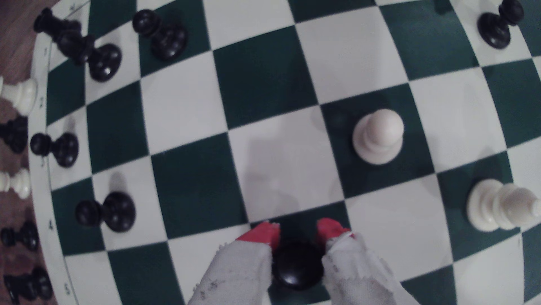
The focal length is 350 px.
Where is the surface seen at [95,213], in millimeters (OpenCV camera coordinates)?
(-75, 22, 117)

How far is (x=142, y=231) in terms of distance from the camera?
0.140m

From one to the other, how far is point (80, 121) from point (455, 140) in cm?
17.8

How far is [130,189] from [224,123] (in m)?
0.053

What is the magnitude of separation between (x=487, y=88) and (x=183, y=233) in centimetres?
14.3

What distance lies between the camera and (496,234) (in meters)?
0.116

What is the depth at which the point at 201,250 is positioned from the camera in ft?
0.442

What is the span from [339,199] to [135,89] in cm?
10.4

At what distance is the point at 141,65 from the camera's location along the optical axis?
148 millimetres

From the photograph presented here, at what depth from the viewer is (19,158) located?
0.162 meters

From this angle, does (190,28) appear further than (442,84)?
Yes

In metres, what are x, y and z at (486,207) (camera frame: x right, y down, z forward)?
(0.076, 0.018, 0.108)

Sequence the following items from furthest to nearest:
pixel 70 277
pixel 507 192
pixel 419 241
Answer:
1. pixel 70 277
2. pixel 419 241
3. pixel 507 192

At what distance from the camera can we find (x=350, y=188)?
0.421 feet

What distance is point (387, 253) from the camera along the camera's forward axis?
123 millimetres

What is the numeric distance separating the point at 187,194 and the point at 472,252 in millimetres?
121

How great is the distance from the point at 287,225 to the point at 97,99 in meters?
0.113

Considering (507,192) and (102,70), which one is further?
(102,70)

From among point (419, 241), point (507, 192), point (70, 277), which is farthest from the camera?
point (70, 277)

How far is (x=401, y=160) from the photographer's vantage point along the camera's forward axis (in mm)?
126

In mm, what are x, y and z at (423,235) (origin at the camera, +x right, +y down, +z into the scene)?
(54, 29, 122)

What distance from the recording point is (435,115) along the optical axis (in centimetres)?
12.5

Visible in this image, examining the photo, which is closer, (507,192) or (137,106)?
(507,192)
